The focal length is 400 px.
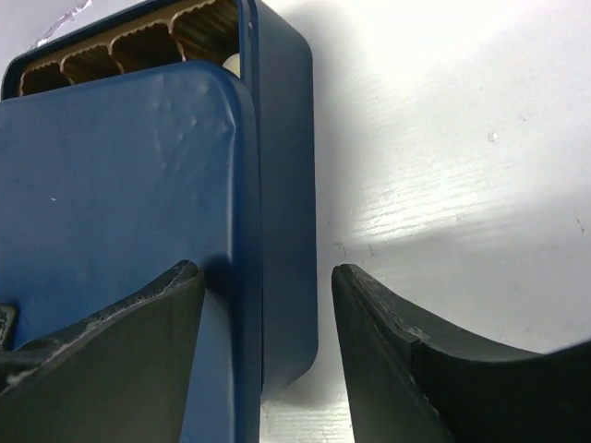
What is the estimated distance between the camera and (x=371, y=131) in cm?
19.1

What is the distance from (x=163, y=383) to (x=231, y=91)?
0.103 metres

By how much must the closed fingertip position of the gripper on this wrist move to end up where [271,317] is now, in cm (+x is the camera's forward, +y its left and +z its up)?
(1.4, -0.1, -2.1)

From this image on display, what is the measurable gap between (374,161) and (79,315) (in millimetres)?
162

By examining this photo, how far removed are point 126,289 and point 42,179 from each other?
0.079 m

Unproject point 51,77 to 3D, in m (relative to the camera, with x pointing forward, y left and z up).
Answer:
(0.235, 0.149, 0.088)

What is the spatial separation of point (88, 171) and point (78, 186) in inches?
0.42

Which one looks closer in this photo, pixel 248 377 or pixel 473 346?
pixel 473 346

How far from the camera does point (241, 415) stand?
149mm

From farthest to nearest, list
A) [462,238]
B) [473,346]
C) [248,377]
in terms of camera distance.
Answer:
[462,238] > [248,377] > [473,346]

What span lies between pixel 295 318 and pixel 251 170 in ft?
0.238

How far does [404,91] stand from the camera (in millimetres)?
183

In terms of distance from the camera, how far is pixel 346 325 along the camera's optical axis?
12.4 cm

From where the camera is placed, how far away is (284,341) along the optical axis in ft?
0.568

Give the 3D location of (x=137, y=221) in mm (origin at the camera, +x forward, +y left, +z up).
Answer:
(170, 68, 0)

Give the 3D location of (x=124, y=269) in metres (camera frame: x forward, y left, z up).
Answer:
(0.175, 0.077, -0.022)

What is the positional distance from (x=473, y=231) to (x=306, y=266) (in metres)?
0.074

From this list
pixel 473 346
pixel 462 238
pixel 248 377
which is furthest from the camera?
pixel 462 238

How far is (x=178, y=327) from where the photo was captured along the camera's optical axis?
0.368 ft

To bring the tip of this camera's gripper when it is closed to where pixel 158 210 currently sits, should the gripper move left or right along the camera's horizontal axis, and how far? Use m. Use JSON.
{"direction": "left", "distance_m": 0.046}

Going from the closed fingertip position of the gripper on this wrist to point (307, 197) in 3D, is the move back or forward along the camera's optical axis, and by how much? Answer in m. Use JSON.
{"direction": "forward", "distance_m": 0.046}

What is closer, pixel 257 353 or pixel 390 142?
pixel 257 353

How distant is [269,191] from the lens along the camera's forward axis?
16.4 cm

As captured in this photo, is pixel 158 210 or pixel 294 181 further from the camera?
pixel 294 181

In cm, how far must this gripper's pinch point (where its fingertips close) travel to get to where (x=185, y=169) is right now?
5.1

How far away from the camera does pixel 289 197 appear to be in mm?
180

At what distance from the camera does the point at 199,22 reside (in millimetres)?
184
